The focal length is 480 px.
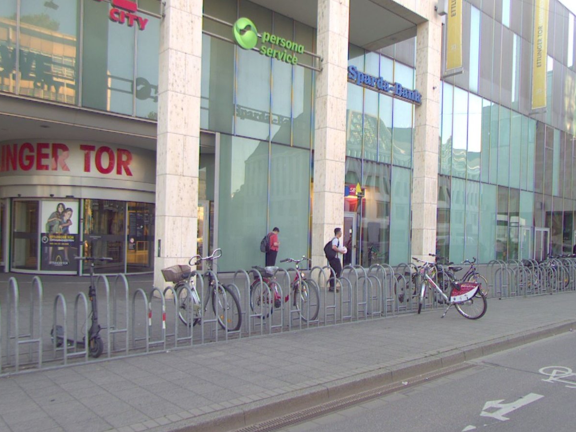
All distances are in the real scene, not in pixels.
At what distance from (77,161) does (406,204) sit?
14.1m

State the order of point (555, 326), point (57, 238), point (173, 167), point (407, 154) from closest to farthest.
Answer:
point (555, 326) → point (173, 167) → point (57, 238) → point (407, 154)

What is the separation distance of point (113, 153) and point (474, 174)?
19.0 m

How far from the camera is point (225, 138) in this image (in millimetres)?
15800

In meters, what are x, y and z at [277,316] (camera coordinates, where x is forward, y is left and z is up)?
(8.82, 0.19, -1.79)

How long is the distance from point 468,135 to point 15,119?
69.9 ft

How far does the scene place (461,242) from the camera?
83.4ft

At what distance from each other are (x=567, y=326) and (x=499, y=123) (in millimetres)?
22215

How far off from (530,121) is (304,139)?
764 inches

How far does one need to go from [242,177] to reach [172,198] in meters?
5.49

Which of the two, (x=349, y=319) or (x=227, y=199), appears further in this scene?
(x=227, y=199)

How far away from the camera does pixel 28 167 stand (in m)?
14.9

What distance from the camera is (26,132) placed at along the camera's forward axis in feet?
46.9

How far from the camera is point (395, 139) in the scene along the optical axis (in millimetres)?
21680

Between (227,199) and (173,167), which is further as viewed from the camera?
(227,199)

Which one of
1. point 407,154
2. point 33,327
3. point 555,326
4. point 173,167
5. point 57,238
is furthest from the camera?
point 407,154

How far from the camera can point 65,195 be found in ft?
49.3

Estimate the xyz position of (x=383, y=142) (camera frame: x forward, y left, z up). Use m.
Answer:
(21.21, -4.15, 3.07)

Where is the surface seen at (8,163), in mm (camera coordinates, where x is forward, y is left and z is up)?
(15175, 8866, 1610)

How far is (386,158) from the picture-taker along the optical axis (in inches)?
839

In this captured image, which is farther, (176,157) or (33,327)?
(176,157)

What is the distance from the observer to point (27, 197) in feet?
50.5

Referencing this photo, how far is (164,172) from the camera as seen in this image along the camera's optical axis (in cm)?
1092
